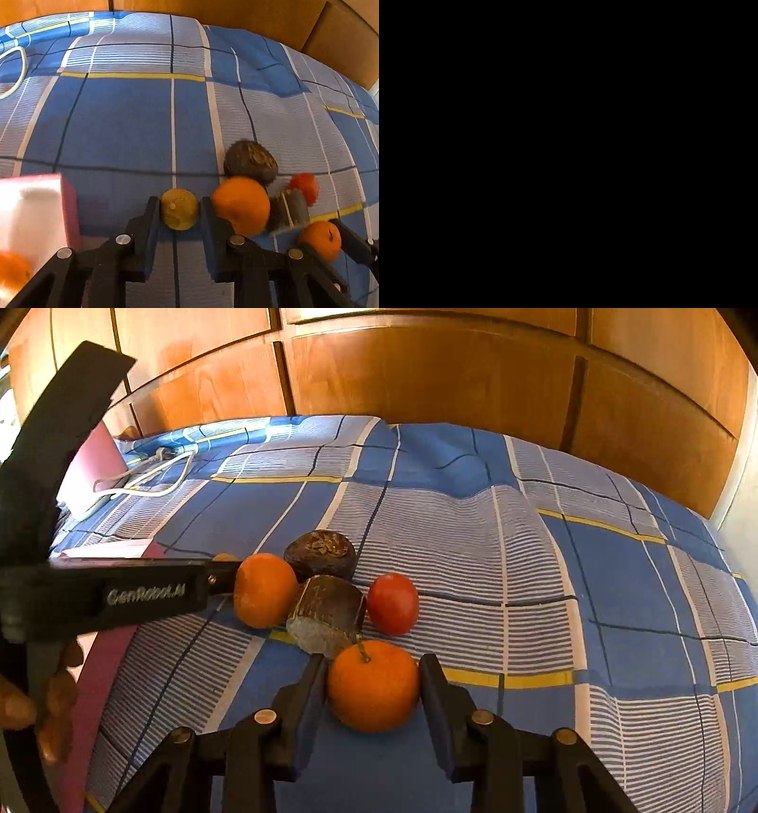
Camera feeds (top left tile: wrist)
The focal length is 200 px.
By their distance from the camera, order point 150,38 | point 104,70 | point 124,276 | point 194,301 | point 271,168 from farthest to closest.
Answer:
1. point 150,38
2. point 104,70
3. point 271,168
4. point 194,301
5. point 124,276

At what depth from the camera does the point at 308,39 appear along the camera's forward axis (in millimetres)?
300

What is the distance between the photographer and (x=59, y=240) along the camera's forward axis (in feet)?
0.318

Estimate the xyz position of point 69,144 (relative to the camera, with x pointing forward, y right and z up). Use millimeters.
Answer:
(135, -97, 7)

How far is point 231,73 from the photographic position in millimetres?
209

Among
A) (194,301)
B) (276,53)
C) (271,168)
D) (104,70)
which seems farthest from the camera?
(276,53)

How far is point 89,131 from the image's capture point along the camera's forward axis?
0.478 ft

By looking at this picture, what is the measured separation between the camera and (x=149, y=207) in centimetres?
10.4

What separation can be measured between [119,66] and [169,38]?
0.252ft

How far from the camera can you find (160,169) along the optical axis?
144mm

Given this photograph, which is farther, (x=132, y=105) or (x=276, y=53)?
(x=276, y=53)

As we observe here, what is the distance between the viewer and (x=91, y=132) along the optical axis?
14.6 centimetres

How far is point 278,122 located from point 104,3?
12.10 inches

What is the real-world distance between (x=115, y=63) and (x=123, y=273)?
200mm

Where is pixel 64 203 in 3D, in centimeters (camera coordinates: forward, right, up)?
(8.9, -6.8, -2.7)

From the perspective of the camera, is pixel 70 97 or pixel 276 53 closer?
pixel 70 97

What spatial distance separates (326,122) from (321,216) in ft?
0.388

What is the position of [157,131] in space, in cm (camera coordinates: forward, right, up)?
(16.0, -2.7, 1.9)

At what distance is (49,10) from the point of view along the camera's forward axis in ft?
0.628

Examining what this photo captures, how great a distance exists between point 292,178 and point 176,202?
0.334 feet

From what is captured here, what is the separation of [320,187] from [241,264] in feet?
0.502

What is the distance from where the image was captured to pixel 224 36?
0.805 feet

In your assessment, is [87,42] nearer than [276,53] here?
Yes
